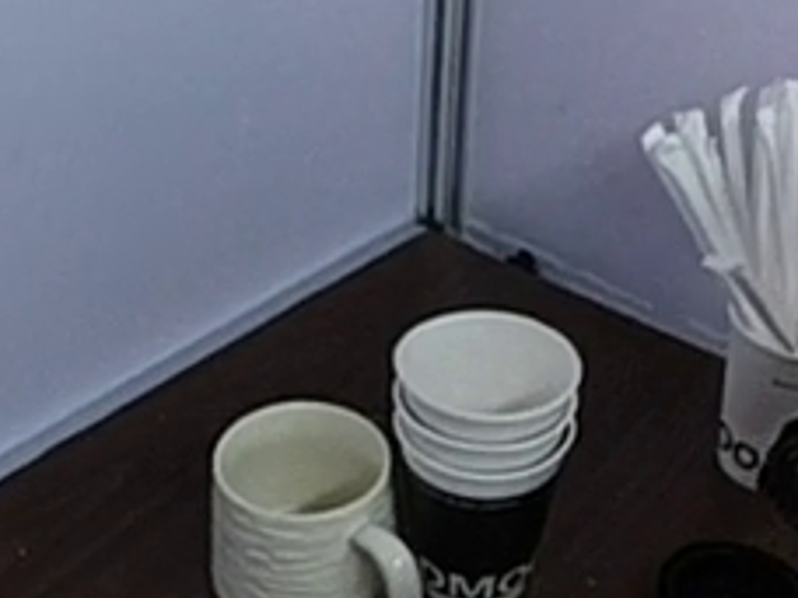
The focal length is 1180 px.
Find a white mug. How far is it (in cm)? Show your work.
Pixel: (313, 564)
Endpoints: (215, 522), (390, 522)
Size in the image = 390 - 215 = 175 px
True size: about 8.7 cm
Distance = focal length * true size / size in the image = 1180 * 8.7 / 175 = 58.7 cm
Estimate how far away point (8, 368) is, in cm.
70.2
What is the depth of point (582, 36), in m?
0.849
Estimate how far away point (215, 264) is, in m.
0.817
